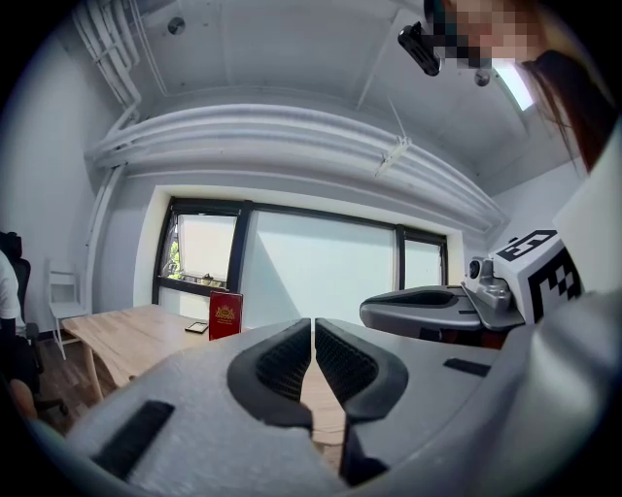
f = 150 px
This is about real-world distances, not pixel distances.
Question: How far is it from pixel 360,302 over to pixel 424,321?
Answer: 58.4 inches.

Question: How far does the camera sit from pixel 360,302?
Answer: 55.4 inches.

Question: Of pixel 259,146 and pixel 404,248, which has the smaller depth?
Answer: Pixel 259,146.

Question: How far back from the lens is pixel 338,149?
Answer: 35.1 inches.

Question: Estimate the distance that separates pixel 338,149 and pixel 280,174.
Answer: 20.2 inches.

